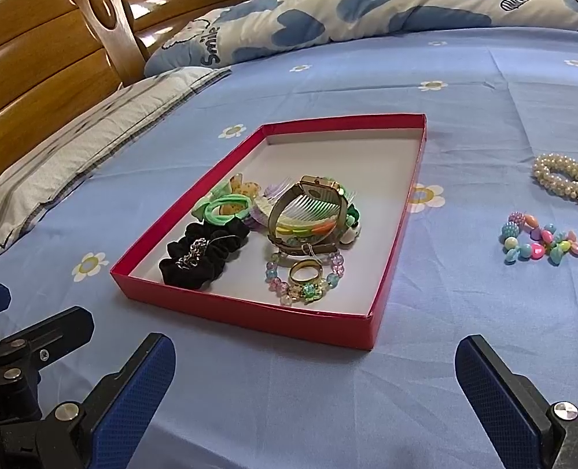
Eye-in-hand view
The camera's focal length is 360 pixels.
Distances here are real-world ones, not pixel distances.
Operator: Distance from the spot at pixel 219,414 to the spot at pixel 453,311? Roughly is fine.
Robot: approx. 143 mm
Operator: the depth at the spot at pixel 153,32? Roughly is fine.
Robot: approx. 1121 mm
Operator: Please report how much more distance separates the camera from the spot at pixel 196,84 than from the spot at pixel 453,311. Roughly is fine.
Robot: approx. 637 mm
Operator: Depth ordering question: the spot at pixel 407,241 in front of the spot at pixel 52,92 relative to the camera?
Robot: yes
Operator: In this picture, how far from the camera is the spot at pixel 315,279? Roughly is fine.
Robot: approx. 234 mm
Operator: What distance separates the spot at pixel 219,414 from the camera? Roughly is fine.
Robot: approx. 172 mm
